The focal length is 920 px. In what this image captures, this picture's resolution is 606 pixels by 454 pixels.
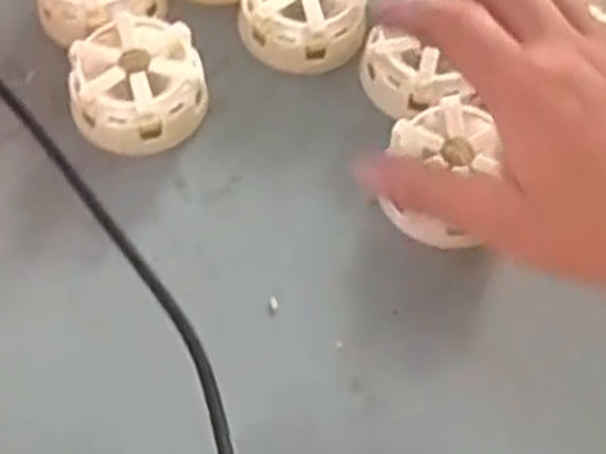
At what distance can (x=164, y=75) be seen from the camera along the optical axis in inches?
17.35

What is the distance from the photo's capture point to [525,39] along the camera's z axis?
353mm

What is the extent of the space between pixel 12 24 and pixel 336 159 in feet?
0.635

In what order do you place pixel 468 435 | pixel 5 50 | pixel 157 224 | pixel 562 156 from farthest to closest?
pixel 5 50, pixel 157 224, pixel 468 435, pixel 562 156

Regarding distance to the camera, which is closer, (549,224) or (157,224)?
(549,224)

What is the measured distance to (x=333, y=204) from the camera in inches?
17.03

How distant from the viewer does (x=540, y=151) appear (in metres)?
0.329

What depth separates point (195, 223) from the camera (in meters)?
0.432

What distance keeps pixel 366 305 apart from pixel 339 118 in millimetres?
103

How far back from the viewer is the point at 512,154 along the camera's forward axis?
1.097 ft

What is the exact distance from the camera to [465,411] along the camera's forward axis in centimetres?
39.2

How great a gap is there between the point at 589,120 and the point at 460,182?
51 millimetres

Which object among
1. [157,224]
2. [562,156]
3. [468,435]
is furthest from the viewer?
[157,224]

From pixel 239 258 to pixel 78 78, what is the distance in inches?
4.66

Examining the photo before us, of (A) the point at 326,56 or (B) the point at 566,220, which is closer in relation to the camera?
(B) the point at 566,220

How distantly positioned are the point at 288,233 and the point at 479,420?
120 mm

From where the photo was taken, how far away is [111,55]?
446 mm

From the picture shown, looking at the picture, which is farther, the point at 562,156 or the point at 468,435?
the point at 468,435

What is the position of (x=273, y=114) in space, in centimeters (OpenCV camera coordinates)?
(-1.5, -5.7, 46.4)

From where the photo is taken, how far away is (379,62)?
45.9cm

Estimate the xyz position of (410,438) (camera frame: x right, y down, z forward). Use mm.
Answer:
(46, 90, 390)

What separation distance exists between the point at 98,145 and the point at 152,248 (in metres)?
0.063

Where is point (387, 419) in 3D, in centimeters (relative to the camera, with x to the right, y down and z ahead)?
(3.6, 8.2, 39.3)
